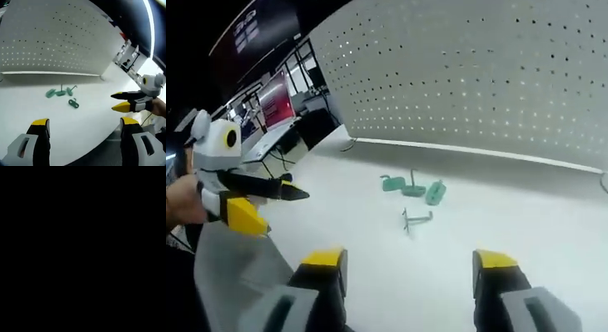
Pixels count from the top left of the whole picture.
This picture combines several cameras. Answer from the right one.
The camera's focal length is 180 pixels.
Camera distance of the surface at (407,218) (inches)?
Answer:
10.5 in
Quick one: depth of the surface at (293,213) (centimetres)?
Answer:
37.3 cm
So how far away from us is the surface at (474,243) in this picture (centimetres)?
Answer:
19.7 cm
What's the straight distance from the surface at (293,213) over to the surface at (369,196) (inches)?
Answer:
8.1 in
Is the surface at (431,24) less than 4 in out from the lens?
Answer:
no
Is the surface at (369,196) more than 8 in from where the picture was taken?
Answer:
yes
